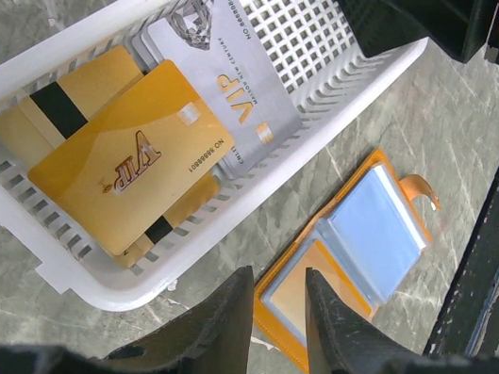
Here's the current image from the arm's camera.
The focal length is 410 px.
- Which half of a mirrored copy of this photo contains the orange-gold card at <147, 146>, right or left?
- Right.
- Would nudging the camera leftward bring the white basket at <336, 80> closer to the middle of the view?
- No.
